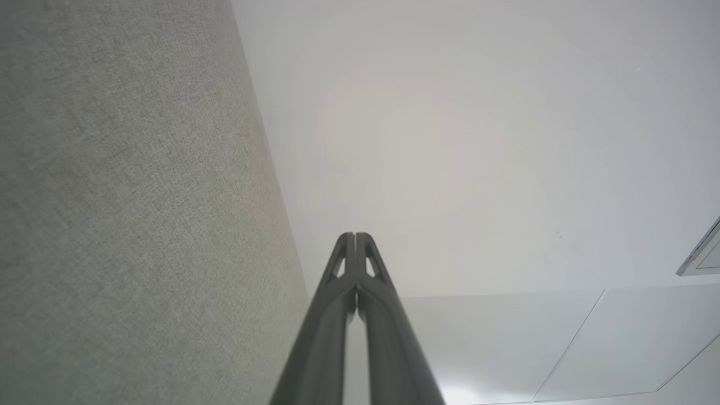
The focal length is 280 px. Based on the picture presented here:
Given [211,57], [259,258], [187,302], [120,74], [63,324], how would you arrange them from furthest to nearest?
1. [259,258]
2. [211,57]
3. [187,302]
4. [120,74]
5. [63,324]

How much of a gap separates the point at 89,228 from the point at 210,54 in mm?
183

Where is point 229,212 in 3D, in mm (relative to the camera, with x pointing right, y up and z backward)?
(-119, -16, -252)

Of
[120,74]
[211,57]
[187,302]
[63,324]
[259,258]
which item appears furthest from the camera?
[259,258]

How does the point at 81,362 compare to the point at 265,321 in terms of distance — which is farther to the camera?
the point at 265,321

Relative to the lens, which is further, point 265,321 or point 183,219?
point 265,321

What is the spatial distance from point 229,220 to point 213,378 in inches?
5.16

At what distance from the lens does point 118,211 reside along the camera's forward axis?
14.5cm

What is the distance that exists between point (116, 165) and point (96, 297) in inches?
2.69

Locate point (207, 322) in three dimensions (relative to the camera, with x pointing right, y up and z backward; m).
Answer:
(-0.119, -0.100, -0.213)

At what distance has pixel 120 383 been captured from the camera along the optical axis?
0.141 m

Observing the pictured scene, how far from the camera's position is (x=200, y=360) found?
0.670ft

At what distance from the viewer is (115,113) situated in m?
0.144

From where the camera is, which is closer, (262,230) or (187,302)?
(187,302)

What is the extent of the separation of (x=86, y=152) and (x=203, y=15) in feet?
0.579

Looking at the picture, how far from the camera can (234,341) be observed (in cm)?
24.9

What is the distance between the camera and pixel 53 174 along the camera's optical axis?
0.114m

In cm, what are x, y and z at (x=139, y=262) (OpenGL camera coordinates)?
(-12.7, -3.9, -15.6)

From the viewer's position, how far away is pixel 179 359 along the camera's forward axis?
0.603 feet

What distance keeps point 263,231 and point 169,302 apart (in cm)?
15.3

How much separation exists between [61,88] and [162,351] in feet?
0.518

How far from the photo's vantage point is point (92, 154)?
13.2 centimetres

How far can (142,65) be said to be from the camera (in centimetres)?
16.4
